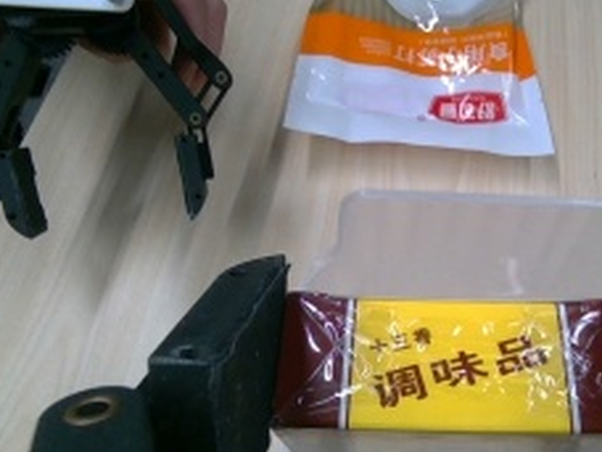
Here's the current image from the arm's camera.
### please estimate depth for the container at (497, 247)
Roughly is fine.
Depth: 24 cm.

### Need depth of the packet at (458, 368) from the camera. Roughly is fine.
Looks like 8 cm.

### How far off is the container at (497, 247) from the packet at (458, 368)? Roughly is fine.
They're about 17 cm apart.

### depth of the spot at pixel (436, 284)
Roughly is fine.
Close to 27 cm.

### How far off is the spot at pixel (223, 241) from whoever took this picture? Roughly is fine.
Roughly 33 cm.

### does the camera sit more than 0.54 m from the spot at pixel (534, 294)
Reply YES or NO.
NO

